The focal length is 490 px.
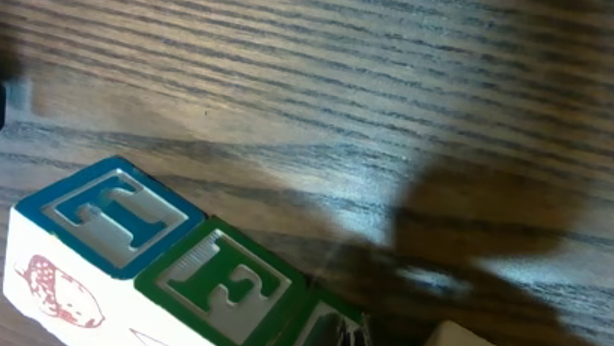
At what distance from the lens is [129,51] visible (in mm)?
114

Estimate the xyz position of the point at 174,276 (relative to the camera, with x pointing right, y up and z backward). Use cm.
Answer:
(-2.8, -2.2, -10.5)

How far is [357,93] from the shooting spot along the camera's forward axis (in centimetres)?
9.5

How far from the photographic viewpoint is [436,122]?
0.091 m

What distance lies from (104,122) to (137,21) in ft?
0.098

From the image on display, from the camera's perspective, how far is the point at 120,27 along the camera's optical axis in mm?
113

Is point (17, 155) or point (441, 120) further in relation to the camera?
point (17, 155)

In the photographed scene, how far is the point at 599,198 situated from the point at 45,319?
0.120 metres

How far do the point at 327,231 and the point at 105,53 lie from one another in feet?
0.218

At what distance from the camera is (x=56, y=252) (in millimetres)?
104

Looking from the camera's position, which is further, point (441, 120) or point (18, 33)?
point (18, 33)

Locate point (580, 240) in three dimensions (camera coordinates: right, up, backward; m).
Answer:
(0.052, -0.013, -0.089)

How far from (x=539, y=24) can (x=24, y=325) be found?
19.4cm

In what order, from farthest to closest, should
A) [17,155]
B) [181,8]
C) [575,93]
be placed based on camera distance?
[17,155], [181,8], [575,93]

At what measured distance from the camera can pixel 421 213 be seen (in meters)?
0.100

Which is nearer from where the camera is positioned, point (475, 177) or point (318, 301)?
point (475, 177)

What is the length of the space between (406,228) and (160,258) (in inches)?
2.09

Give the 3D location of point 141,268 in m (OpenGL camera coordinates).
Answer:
(-0.034, -0.020, -0.104)

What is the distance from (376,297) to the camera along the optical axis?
0.375 feet

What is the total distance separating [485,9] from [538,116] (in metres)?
0.021

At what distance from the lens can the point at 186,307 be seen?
0.101m

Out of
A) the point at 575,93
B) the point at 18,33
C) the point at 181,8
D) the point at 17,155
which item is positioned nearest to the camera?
the point at 575,93

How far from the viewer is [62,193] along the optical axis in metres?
0.112
